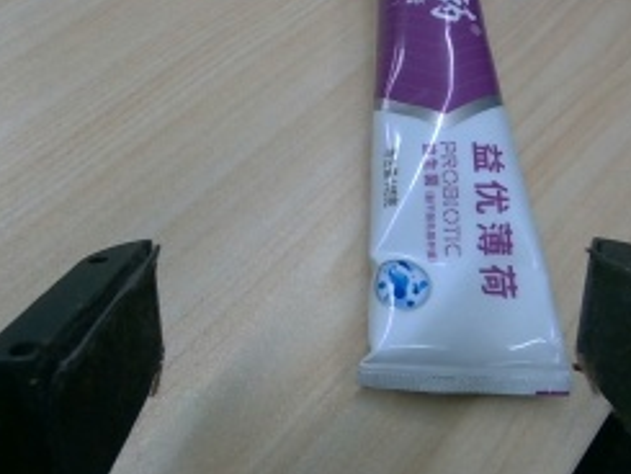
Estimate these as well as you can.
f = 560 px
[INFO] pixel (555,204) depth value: 15.1 cm
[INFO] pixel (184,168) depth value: 15.4 cm
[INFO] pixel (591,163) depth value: 15.8 cm
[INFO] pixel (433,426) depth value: 12.3 cm
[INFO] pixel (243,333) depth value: 13.2 cm
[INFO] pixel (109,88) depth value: 16.7 cm
